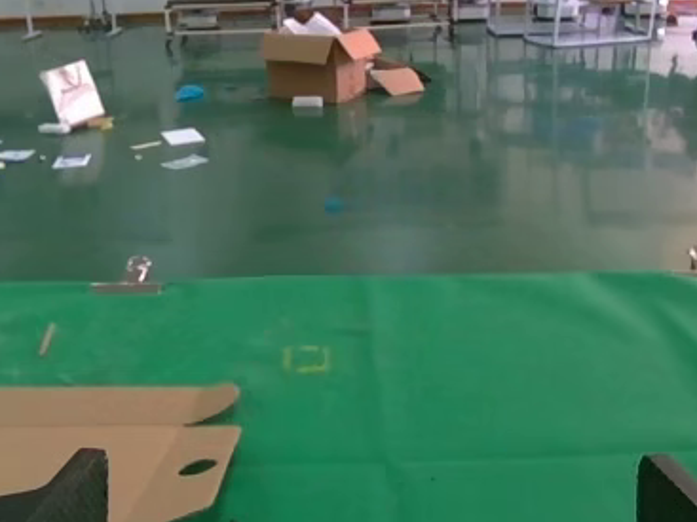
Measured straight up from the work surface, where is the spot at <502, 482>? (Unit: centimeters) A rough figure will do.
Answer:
around 0 cm
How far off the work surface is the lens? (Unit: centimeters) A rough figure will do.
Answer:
around 35 cm
